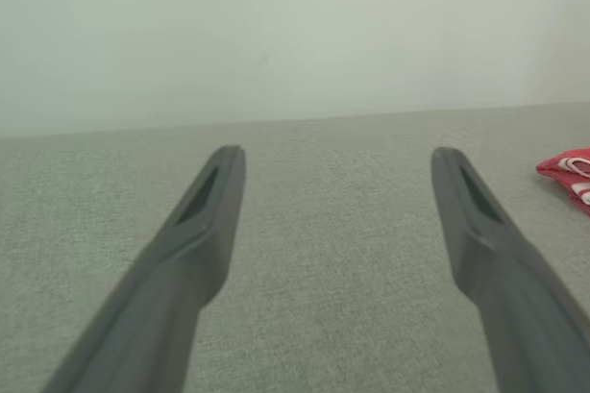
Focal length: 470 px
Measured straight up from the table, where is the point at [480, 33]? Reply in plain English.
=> Its height is 32mm.
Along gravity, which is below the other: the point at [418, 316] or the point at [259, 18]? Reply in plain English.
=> It's the point at [418, 316].
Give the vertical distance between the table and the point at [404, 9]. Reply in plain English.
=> Its height is 57mm.
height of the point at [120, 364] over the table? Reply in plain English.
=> It's 103mm up.
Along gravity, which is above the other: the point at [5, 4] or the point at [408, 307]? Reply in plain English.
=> The point at [5, 4] is higher.
